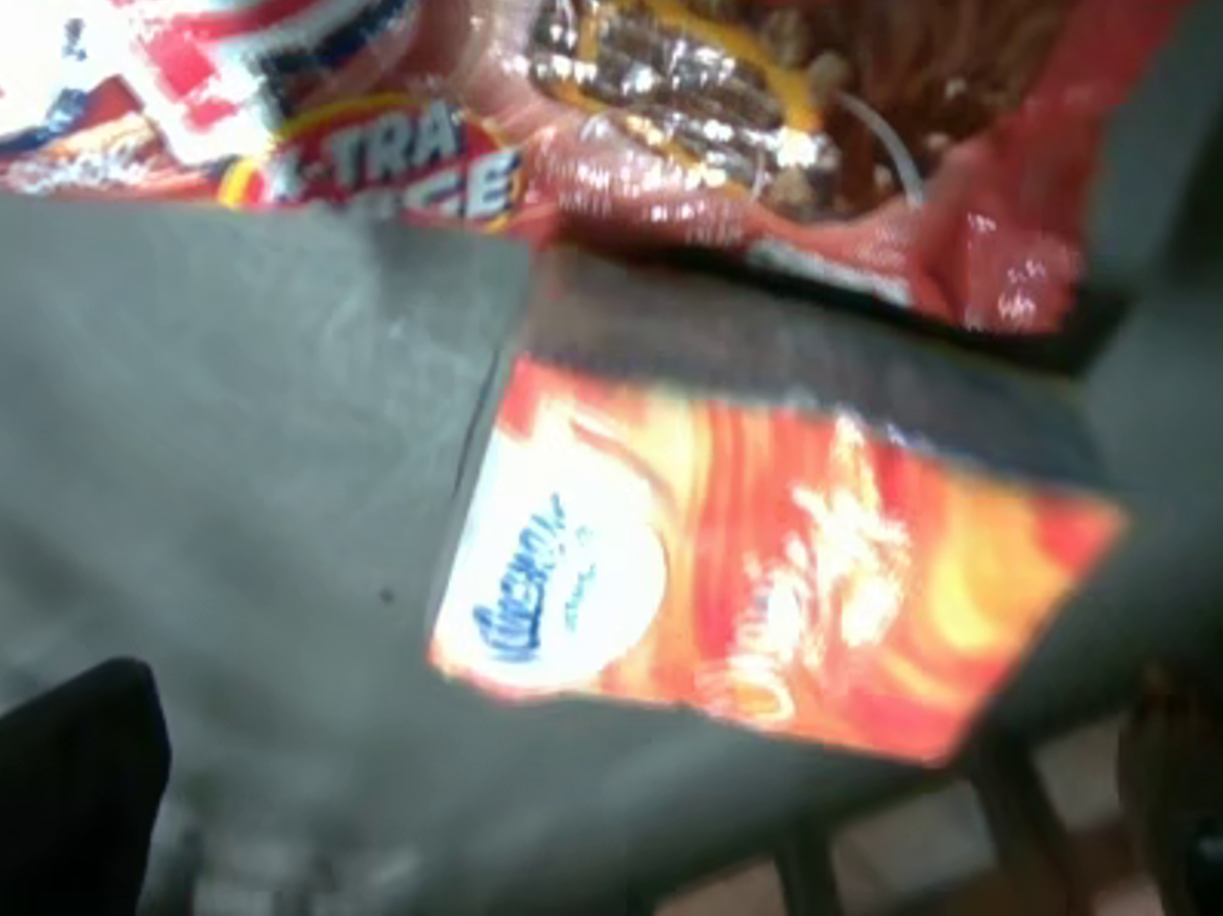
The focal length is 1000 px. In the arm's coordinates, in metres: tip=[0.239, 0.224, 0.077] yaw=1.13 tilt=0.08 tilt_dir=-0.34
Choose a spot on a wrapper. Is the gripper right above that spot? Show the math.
Wrapper: pixel (794, 517)
Going straight down, the gripper lands at: (624, 560)
Error right in the image ≈ 0.018 m
Error up in the image ≈ 0.005 m
Image right, in the arm's axes = (cos(yaw), sin(yaw)) = (cos(1.13), sin(1.13)) = (0.427, 0.904)
Image up, in the arm's axes = (-sin(yaw), cos(yaw)) = (-0.904, 0.427)
Move = error right · image right + error up · image up = 0.018 · (0.427, 0.904) + 0.005 · (-0.904, 0.427) = (0.003, 0.018) m
Target = tip + move = (0.239, 0.224) + (0.003, 0.018) = (0.242, 0.242) m
Distance to move = √(0.003² + 0.018²) = 0.018 m
Lined up (within 0.02 m)? 0.018 < 0.02, so yes
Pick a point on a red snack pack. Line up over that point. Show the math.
Red snack pack: pixel (766, 41)
Going straight down, the gripper lands at: (624, 560)
Error right in the image ≈ 0.012 m
Error up in the image ≈ 0.056 m
Image right, in the arm's axes = (cos(yaw), sin(yaw)) = (cos(1.13), sin(1.13)) = (0.427, 0.904)
Image up, in the arm's axes = (-sin(yaw), cos(yaw)) = (-0.904, 0.427)
Move = error right · image right + error up · image up = 0.012 · (0.427, 0.904) + 0.056 · (-0.904, 0.427) = (-0.045, 0.035) m
Target = tip + move = (0.239, 0.224) + (-0.045, 0.035) = (0.194, 0.259) m
Distance to move = √((-0.045)² + 0.035²) = 0.057 m
Already lined up (within 0.02 m)? 0.057 ≥ 0.02, so no
